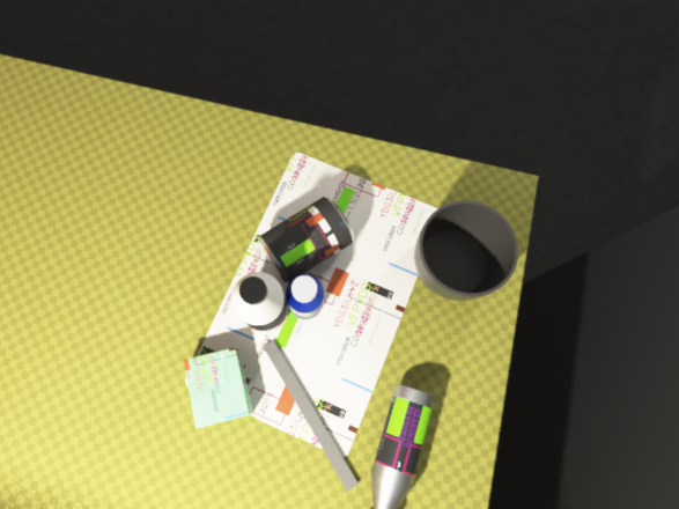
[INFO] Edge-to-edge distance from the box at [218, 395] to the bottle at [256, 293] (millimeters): 31 millimeters
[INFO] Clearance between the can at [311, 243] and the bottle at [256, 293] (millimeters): 11 millimeters
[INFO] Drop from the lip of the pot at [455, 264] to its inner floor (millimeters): 87 millimeters
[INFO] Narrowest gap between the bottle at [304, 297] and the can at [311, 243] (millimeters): 5 millimeters
